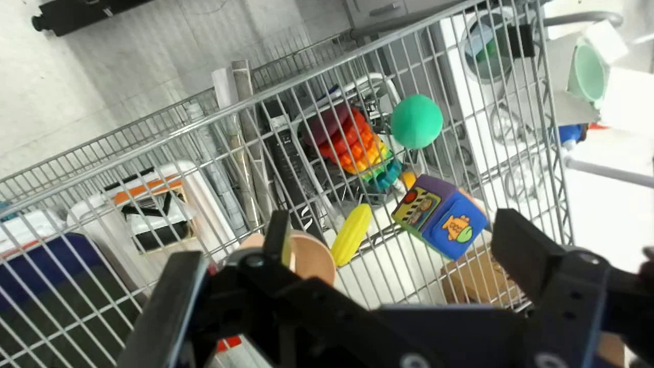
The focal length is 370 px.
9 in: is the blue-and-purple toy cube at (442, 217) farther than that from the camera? Yes
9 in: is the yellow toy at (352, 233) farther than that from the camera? Yes
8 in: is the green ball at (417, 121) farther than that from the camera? Yes
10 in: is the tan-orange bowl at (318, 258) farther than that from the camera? Yes
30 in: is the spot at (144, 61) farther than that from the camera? Yes
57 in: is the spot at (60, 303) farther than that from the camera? No
